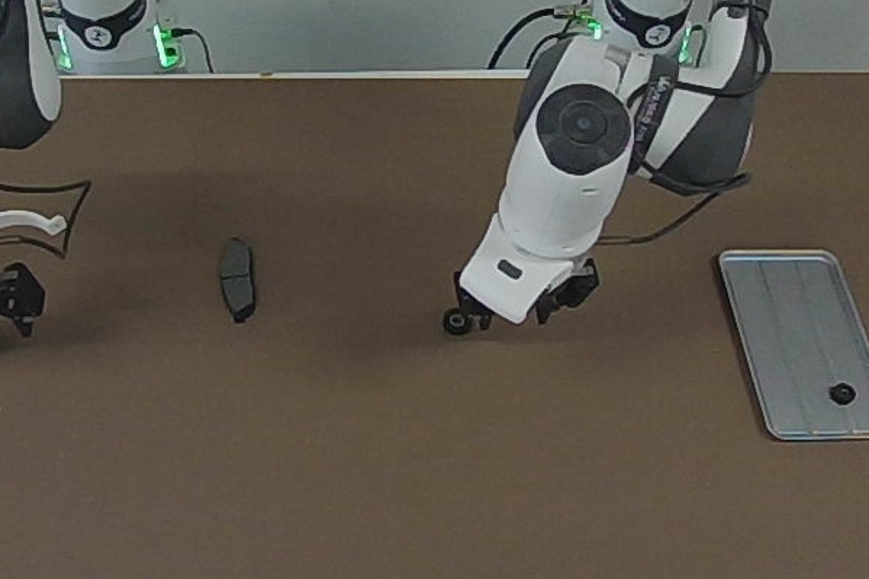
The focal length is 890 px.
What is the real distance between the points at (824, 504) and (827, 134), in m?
0.523
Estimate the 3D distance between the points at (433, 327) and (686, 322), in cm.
29.1
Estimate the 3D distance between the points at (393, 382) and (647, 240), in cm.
36.8
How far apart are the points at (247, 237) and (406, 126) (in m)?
0.273
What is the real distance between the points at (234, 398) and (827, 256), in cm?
71.5
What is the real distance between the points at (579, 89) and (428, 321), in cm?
42.5
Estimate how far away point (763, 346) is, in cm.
99.4
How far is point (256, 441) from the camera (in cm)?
92.3
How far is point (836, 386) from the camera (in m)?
0.963
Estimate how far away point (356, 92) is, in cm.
123.0
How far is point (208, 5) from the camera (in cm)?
192.0
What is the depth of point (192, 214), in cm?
110.1
